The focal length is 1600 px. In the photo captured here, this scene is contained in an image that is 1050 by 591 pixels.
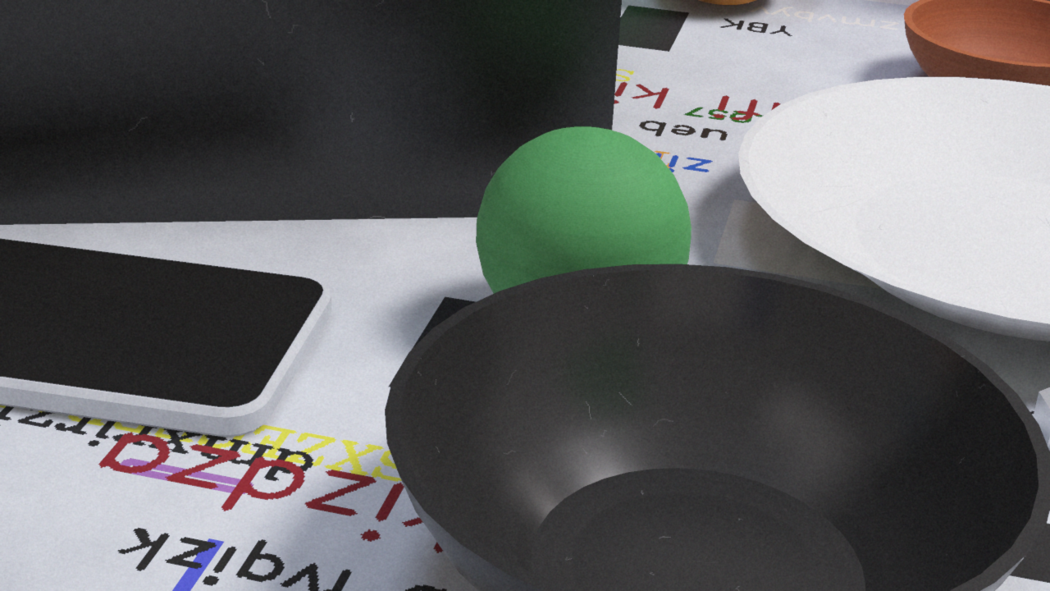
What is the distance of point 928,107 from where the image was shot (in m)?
0.54

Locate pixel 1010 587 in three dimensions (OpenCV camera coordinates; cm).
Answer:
(10.5, 6.3, 34.7)

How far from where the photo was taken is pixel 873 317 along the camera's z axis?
36.6 cm

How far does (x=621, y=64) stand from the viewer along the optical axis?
2.020ft

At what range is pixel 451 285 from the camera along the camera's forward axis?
0.46 meters

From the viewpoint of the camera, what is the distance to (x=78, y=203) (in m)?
0.47

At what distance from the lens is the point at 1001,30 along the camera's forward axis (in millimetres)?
625

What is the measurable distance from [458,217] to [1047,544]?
20.7 centimetres

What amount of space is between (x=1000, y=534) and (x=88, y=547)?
0.622ft

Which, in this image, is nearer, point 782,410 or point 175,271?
point 782,410

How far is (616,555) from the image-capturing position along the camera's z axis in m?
0.34

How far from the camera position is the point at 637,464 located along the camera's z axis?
0.37 metres

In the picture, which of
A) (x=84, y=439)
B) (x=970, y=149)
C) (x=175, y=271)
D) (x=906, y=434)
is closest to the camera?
(x=906, y=434)

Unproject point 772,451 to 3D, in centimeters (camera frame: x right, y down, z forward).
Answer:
(5.7, 3.6, 37.1)

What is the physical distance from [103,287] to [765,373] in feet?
0.58

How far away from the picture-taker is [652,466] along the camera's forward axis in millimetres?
372

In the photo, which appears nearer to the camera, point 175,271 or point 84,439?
point 84,439

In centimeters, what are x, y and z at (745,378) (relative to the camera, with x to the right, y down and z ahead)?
(5.2, 2.0, 37.8)

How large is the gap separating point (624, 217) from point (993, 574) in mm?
145

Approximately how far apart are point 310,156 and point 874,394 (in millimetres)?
193

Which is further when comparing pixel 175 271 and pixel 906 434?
pixel 175 271

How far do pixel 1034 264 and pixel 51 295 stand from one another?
0.919ft

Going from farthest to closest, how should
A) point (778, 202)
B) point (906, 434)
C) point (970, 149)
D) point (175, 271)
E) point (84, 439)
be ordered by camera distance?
point (970, 149) > point (778, 202) > point (175, 271) > point (84, 439) > point (906, 434)
